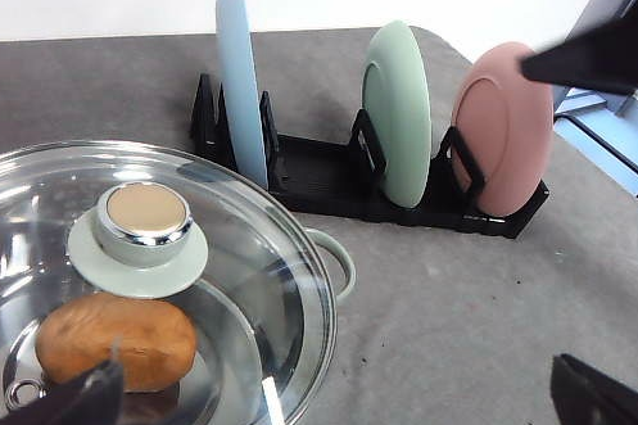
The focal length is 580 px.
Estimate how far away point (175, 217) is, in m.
0.301
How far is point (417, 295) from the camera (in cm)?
61.0
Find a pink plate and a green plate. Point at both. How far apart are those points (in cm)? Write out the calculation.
Pink plate: pixel (503, 112), depth ≈ 62.5 cm
Green plate: pixel (396, 89), depth ≈ 57.1 cm
Difference across the image ≈ 12.0 cm
Depth difference = 62.5 - 57.1 = 5.4 cm
Distance = sqrt(difference across the image^2 + depth difference^2) = sqrt(12.0^2 + 5.4^2) = 13.2 cm
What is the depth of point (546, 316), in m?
0.656
